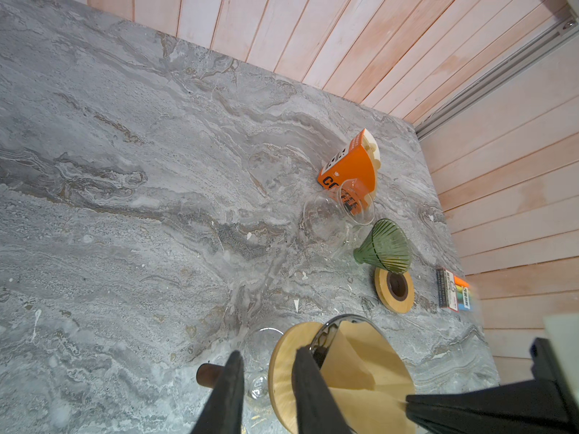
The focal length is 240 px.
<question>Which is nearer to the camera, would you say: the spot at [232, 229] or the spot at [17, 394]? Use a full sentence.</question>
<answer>From the camera's viewpoint, the closer of the spot at [232, 229] and the spot at [17, 394] is the spot at [17, 394].</answer>
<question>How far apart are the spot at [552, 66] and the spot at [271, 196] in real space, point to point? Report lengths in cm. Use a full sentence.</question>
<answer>The direct distance between the spot at [552, 66] and the spot at [271, 196] works out to 73.8 cm.</answer>
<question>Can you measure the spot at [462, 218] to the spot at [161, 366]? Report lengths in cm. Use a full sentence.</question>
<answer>Measured point to point, the spot at [462, 218] and the spot at [161, 366] are 84.4 cm apart.</answer>
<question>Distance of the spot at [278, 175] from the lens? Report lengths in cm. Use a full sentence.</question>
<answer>Looking through the camera, the spot at [278, 175] is about 47.4 cm away.</answer>
